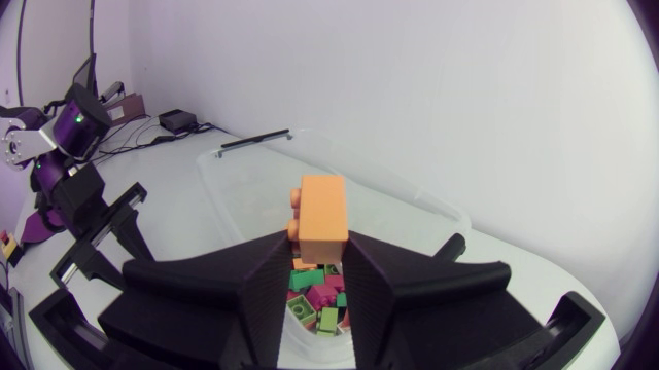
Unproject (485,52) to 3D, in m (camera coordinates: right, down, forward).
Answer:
(0.289, -0.211, 0.293)

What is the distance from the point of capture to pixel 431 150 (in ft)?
1.43

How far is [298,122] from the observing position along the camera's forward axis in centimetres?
61.8

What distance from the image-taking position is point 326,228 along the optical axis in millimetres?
89

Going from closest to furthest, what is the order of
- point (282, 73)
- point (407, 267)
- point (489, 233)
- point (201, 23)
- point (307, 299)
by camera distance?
point (407, 267)
point (307, 299)
point (489, 233)
point (282, 73)
point (201, 23)

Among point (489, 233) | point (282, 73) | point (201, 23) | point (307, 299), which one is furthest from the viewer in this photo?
point (201, 23)

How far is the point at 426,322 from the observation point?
0.04 metres

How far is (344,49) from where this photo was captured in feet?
1.50

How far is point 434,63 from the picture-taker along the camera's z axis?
0.36m

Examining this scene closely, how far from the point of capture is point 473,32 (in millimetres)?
289

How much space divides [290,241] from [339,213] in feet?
0.07

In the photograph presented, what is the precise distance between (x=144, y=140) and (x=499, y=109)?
1.17 metres

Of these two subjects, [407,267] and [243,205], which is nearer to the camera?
[407,267]

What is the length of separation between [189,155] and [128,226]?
0.55m

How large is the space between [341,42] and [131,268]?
1.716 feet

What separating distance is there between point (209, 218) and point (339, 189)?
413 mm

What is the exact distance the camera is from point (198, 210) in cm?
44.8

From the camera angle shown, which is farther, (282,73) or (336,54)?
(282,73)

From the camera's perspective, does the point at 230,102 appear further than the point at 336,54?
Yes

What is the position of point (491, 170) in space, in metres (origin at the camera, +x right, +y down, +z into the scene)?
(0.334, -0.006, 0.368)

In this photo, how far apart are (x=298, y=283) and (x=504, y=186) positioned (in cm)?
41.8

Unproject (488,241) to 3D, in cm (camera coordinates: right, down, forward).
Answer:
(34.8, 14.1, 37.9)

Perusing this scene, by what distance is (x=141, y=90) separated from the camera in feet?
4.96
